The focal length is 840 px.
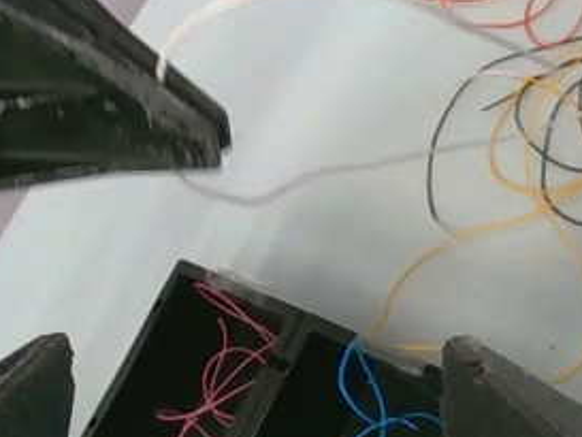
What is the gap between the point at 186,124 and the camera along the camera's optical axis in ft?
0.708

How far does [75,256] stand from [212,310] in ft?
0.763

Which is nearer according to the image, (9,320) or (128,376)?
(128,376)

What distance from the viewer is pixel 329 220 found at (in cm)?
61.4

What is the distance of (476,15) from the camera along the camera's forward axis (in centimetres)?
62.6

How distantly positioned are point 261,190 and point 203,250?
6.7 cm

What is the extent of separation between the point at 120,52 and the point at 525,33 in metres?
0.442

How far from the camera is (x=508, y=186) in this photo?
544 millimetres

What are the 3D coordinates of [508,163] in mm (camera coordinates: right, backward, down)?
(142, -552, -36)

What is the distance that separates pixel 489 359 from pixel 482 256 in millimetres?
417

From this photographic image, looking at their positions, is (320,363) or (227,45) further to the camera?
(227,45)

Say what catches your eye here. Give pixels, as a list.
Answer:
- orange-yellow cable [502, 227]

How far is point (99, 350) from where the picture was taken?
69.0 cm

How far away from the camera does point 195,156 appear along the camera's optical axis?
220mm

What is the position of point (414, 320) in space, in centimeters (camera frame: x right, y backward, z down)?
(7.9, -53.7, 6.6)

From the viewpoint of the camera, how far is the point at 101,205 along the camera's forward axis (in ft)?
2.555

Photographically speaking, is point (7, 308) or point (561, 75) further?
point (7, 308)

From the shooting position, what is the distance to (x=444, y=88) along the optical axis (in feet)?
2.004
